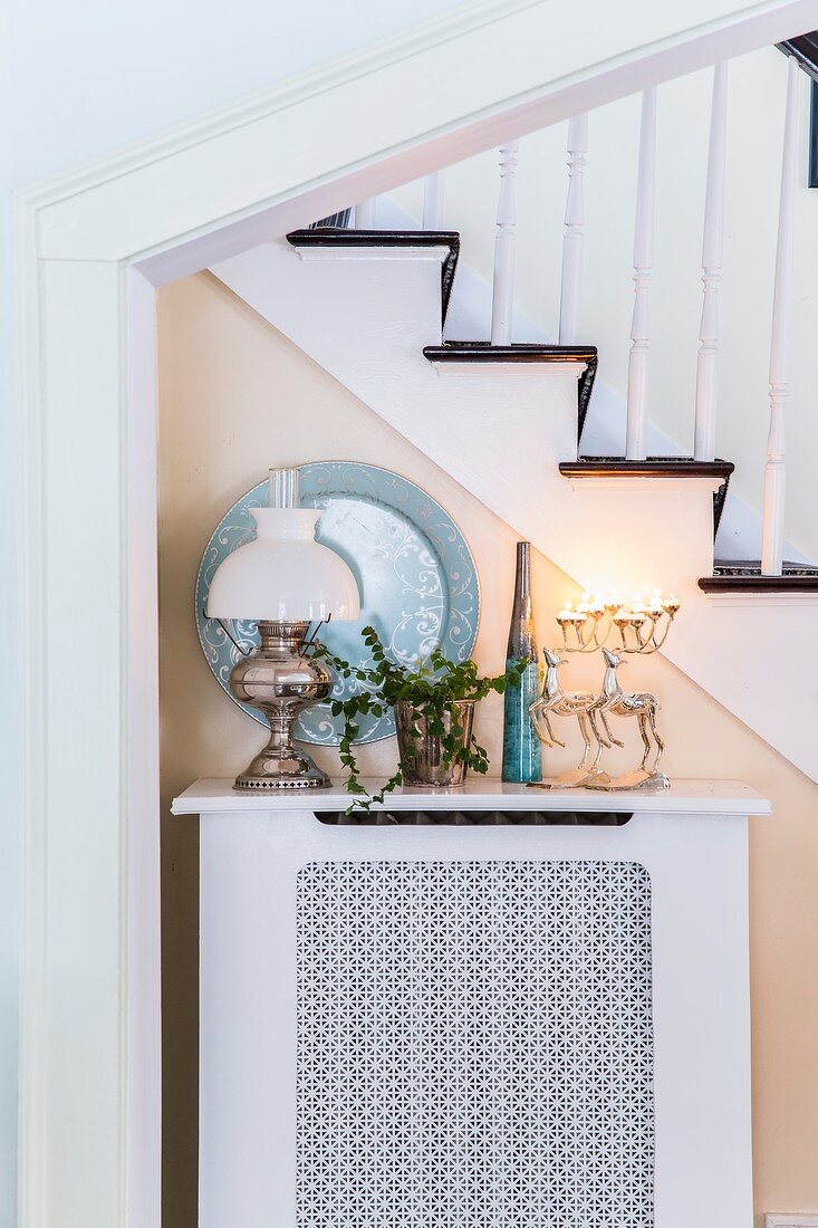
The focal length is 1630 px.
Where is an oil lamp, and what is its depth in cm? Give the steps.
Position in the image: (282, 621)
Edges: (280, 787), (285, 470)
Size in pixels = sqrt((285 - 280)^2 + (787 - 470)^2) = 317 px
Actual size: about 50.9 cm
Distance from the camera = focal length * actual size / size in pixels = 1630 * 50.9 / 317 = 261.7 cm
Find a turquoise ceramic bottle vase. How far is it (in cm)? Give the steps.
Position in the image: (527, 687)
Edges: (520, 780), (525, 541)
Size in pixels = sqrt((525 - 520)^2 + (780 - 541)^2) = 239 px
Actual size: about 39.4 cm
Distance from the camera = focal length * actual size / size in pixels = 1630 * 39.4 / 239 = 268.7 cm
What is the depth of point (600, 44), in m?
2.02
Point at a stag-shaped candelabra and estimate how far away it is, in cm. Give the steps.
Position in the image: (612, 698)
Edges: (595, 786), (617, 600)
Size in pixels = sqrt((617 - 595)^2 + (786 - 600)^2) = 187 px
Actual size: about 30.4 cm
Distance from the camera = focal length * actual size / size in pixels = 1630 * 30.4 / 187 = 265.0 cm
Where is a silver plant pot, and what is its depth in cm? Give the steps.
Position in the image: (430, 746)
Edges: (426, 787), (452, 703)
Size in pixels = sqrt((452 - 426)^2 + (787 - 703)^2) = 88 px
Actual size: about 14.0 cm
Distance from the camera = focal length * actual size / size in pixels = 1630 * 14.0 / 88 = 259.3 cm
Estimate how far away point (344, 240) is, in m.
2.71
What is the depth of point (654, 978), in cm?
255.6
